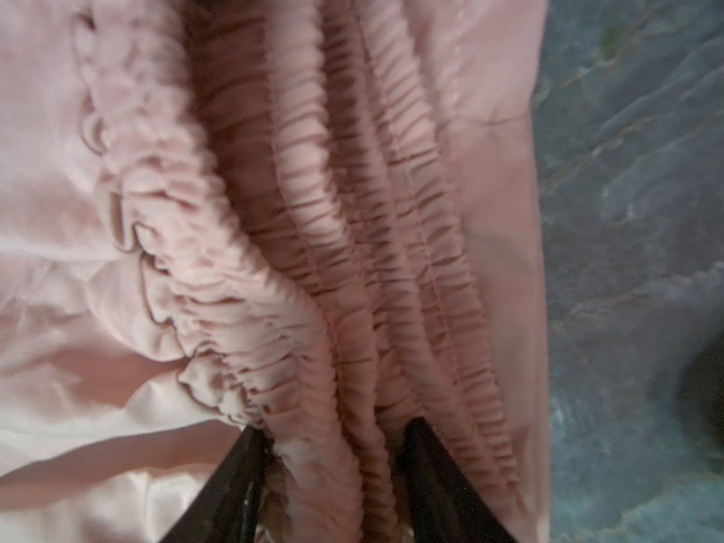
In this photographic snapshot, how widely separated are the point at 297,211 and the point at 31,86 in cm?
7.1

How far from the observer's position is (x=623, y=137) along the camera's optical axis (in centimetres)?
9.2

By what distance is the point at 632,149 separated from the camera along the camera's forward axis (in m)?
0.092

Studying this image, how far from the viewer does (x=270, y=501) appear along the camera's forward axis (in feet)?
0.260

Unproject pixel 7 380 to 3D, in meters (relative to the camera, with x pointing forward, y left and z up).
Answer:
(0.083, 0.109, -0.032)

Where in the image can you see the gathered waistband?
(325, 235)

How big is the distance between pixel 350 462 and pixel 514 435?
0.050 m

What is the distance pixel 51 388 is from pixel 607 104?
180 millimetres

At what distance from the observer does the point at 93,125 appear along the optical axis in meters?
0.062

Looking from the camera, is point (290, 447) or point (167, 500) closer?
point (290, 447)

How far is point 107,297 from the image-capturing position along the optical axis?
7.9 cm

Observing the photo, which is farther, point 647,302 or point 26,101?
point 647,302

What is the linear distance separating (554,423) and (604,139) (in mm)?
79

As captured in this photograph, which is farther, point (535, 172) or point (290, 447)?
point (535, 172)

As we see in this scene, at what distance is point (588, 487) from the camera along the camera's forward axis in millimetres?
101

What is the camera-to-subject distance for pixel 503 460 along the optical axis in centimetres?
8.7

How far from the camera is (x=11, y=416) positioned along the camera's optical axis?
0.083 meters

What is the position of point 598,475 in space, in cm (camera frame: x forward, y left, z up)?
(10.0, -6.9, -5.7)
